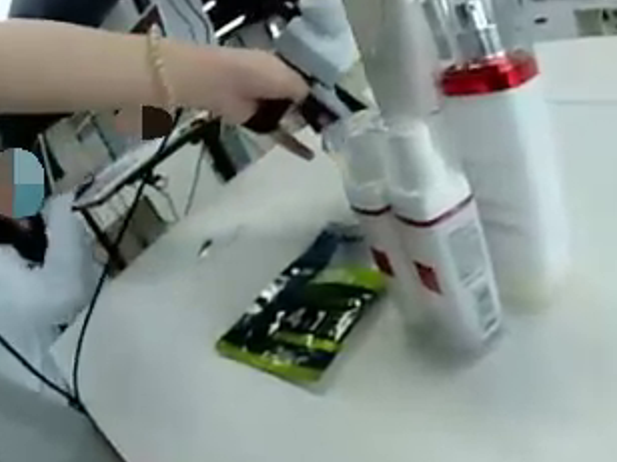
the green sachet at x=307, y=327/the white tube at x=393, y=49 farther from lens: The green sachet
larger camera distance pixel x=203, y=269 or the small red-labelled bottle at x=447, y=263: Pixel x=203, y=269
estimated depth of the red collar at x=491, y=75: 15.3 centimetres
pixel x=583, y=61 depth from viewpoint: 62.4 centimetres
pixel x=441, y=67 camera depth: 17.3 centimetres
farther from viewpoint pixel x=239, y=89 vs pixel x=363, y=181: Pixel x=239, y=89
